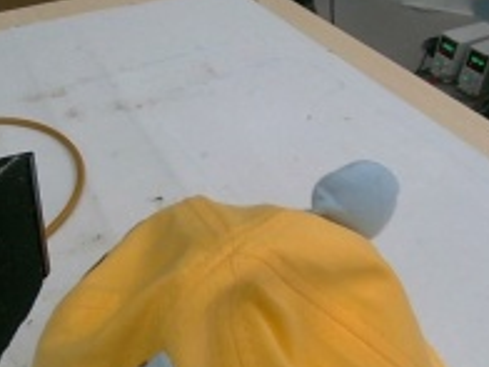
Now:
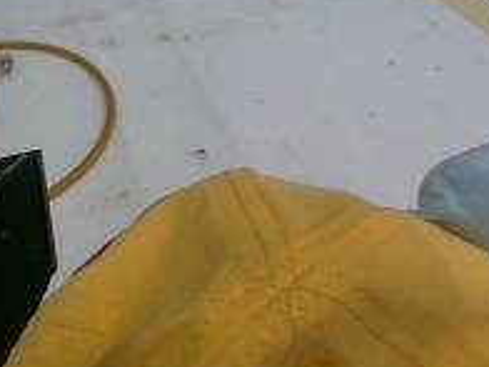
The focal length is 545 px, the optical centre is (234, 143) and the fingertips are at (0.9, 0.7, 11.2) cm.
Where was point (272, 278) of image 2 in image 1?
[221, 249]
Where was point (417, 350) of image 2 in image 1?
[315, 293]
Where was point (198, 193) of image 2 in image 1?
[167, 213]
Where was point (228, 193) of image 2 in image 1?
[188, 210]
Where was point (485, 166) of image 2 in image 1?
[349, 176]
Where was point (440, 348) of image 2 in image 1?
[330, 292]
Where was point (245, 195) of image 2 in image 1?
[200, 210]
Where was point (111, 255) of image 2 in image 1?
[110, 261]
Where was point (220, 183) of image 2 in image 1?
[182, 205]
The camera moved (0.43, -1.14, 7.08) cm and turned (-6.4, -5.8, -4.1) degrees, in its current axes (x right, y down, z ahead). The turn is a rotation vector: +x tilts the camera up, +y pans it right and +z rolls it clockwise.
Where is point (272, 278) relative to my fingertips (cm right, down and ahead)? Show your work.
In image 1: (221, 249)
Lens distortion: small
Without the rotation = (221, 249) rotated by (6.4, 5.8, 4.1) degrees = (271, 188)
Shift in y = 188 - 278 = -90 px
Pixels from centre = 188 - 143 = 45 px
Depth = (focal length * move down - pixels from centre * move ahead) / shift = (545 * (-1.14) - 45 * 7.08) / (-90) = (-621.3 - 318.6) / (-90) = -939.9 / (-90) = 10.4 cm
Right of the camera = (x - centre x) * depth / focal length = (272 - 234) * 10.4 / 545 = 0.7 cm
Down from the camera = (y - centre y) * depth / focal length = (278 - 143) * 10.4 / 545 = 2.6 cm
Offset = (right, down, depth) - fingertips = (0.7, 2.6, 10.4) - (0.9, 0.7, 11.2) = (-0.2, 1.9, -0.8) cm
Between the fingers? maybe
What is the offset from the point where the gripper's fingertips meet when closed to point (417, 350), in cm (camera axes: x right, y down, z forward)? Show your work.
In image 1: (315, 293)
Lens distortion: small
Without the rotation = (315, 293) rotated by (6.4, 5.8, 4.1) degrees = (361, 239)
Shift in y = 239 - 350 = -111 px
Pixels from centre = 239 - 143 = 96 px
Depth = (focal length * move down - pixels from centre * move ahead) / shift = (545 * (-1.14) - 96 * 7.08) / (-111) = (-621.3 - 679.68) / (-111) = -1300.98 / (-111) = 11.7 cm
Right of the camera = (x - centre x) * depth / focal length = (417 - 234) * 11.7 / 545 = 3.9 cm
Down from the camera = (y - centre y) * depth / focal length = (350 - 143) * 11.7 / 545 = 4.4 cm
Offset = (right, down, depth) - fingertips = (3.9, 4.4, 11.7) - (0.9, 0.7, 11.2) = (3.0, 3.7, 0.5) cm
Between the fingers? no
